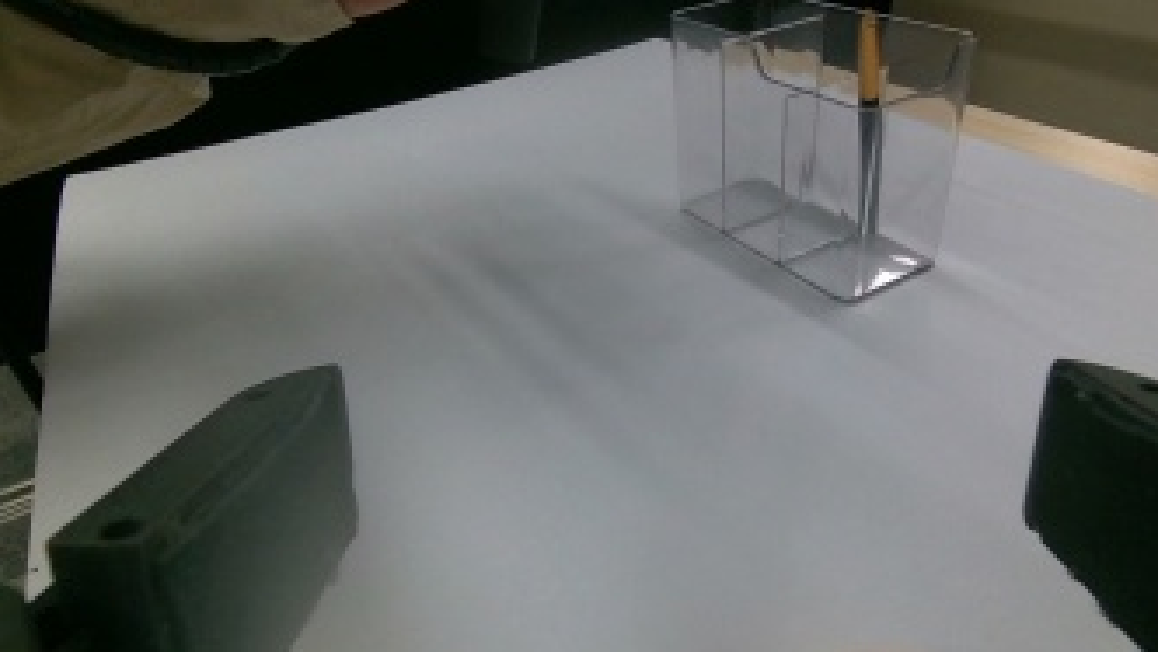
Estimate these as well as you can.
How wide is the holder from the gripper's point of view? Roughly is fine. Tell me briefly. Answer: 13 cm wide.
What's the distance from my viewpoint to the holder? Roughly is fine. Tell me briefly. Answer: I'd say 30 cm.
